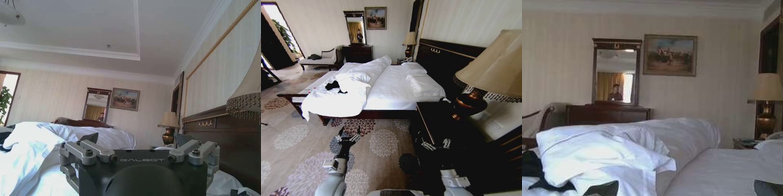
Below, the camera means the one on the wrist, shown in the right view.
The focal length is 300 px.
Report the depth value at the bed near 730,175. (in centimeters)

153.5 centimeters

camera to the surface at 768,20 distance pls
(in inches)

158.7 inches

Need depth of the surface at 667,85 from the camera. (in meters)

4.489 meters

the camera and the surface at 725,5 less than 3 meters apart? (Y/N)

N

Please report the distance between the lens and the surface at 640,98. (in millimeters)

4514 millimeters

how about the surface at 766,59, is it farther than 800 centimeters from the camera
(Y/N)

N

